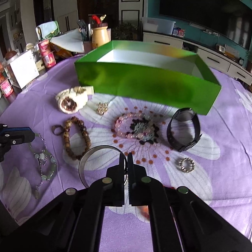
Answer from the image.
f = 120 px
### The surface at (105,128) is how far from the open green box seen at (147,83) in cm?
10.3 centimeters

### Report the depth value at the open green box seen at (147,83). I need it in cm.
19.1 centimeters

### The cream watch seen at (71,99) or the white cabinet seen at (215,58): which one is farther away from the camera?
The white cabinet

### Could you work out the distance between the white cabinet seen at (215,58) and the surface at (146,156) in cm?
196.8 centimeters

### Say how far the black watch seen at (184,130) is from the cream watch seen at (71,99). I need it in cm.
19.8 centimeters

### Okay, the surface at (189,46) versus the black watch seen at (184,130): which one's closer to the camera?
The black watch seen at (184,130)

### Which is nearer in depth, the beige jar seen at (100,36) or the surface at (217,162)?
The surface at (217,162)

